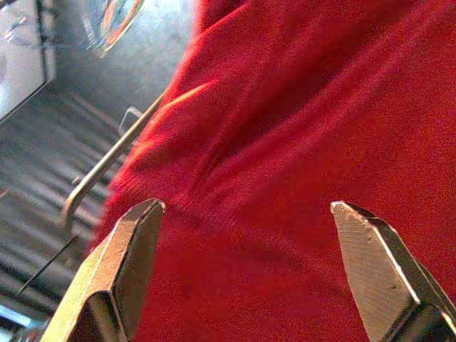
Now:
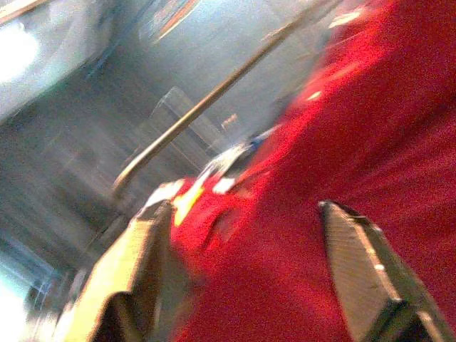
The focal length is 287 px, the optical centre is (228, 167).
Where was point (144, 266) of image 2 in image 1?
on the gripper
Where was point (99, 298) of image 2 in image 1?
on the gripper
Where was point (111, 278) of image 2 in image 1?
on the gripper
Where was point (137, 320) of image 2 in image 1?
on the gripper
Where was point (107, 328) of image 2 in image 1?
on the gripper
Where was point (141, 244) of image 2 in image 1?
on the gripper
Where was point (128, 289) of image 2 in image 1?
on the gripper
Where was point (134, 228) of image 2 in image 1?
on the gripper
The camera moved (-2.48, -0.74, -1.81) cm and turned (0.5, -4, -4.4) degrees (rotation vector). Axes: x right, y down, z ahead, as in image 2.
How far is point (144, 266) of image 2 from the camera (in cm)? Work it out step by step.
Match in image 1: it moves with the camera, so can't triangulate
Estimated depth ≈ 7.2 cm
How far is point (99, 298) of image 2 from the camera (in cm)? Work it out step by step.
Match in image 1: it moves with the camera, so can't triangulate
Estimated depth ≈ 6.4 cm
